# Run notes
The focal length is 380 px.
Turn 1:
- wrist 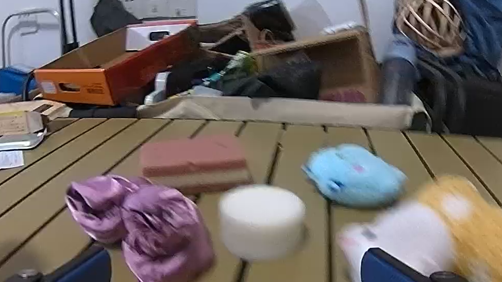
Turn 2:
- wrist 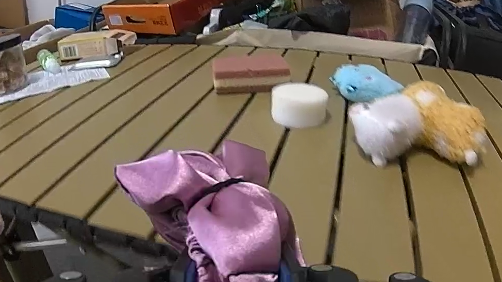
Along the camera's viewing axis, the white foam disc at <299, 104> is 398 mm out.
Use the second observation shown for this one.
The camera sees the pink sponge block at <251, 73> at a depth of 489 mm.
